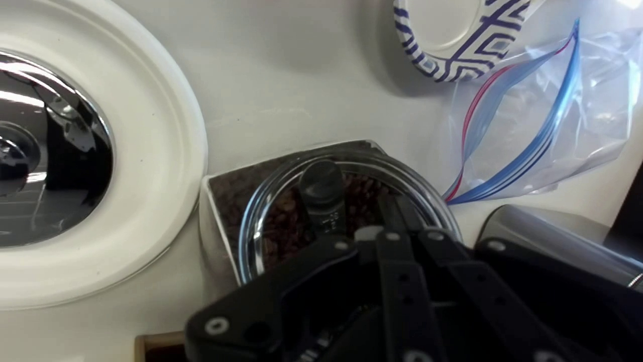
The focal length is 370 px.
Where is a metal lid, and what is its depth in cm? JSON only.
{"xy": [57, 150], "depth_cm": 24.8}
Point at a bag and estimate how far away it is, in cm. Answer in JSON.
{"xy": [541, 114], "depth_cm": 33.9}
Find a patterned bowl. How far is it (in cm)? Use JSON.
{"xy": [458, 35], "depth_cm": 36.8}
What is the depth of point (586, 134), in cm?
35.1
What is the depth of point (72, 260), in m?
0.280
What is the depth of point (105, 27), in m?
0.236
